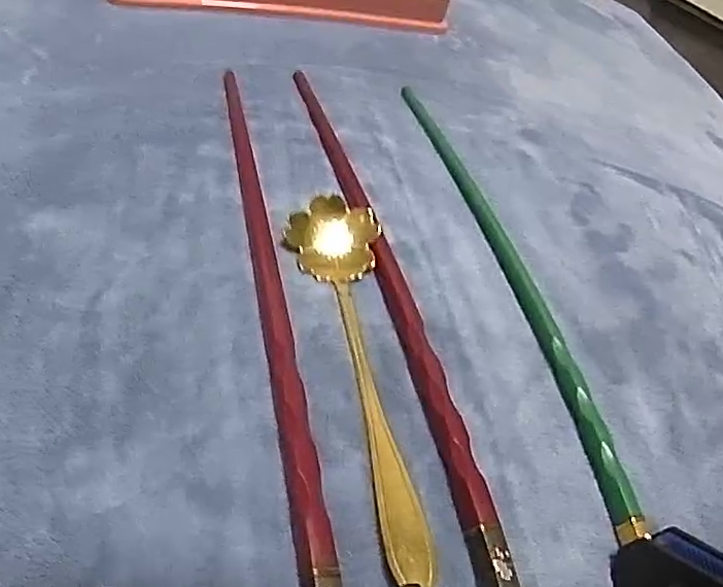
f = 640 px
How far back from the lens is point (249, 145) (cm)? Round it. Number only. 22
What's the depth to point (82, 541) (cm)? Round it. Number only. 12
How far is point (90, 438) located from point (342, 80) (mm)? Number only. 197
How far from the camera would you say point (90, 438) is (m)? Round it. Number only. 0.13
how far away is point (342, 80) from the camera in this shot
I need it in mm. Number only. 273
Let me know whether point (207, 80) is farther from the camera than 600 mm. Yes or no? no
